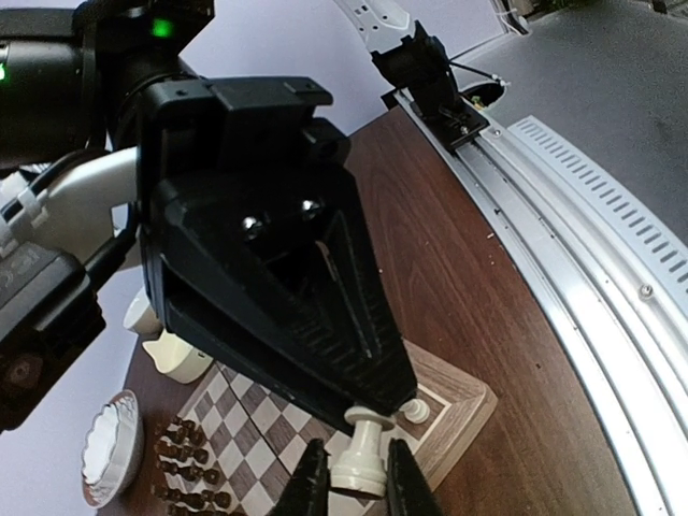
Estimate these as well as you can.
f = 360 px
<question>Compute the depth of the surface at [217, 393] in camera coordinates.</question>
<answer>14.5 in</answer>
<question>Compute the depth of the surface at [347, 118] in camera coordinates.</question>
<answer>27.3 in</answer>
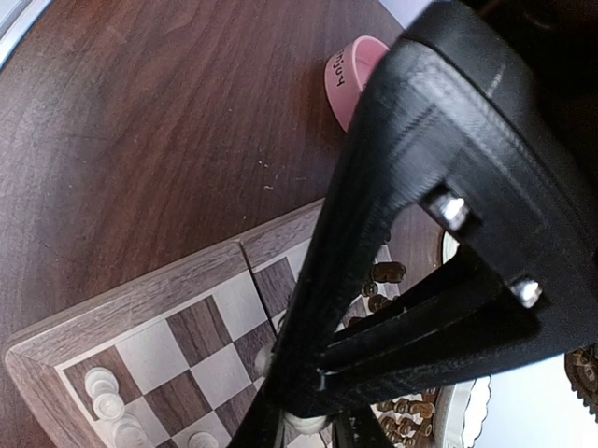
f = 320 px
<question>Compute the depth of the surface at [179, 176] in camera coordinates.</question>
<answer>7.3 in</answer>
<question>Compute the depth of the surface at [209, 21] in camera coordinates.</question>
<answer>8.2 in</answer>
